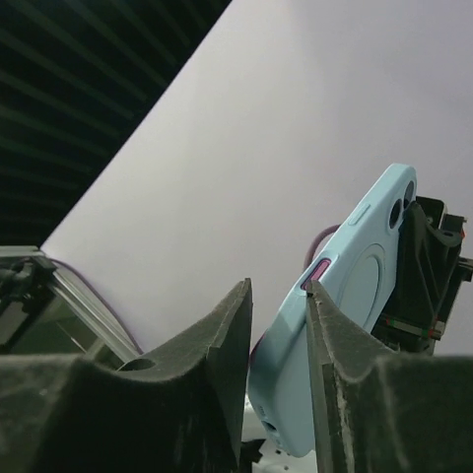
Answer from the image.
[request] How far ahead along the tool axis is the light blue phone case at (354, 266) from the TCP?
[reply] 2.3 cm
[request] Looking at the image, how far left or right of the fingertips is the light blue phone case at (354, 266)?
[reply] right: 3.3 cm
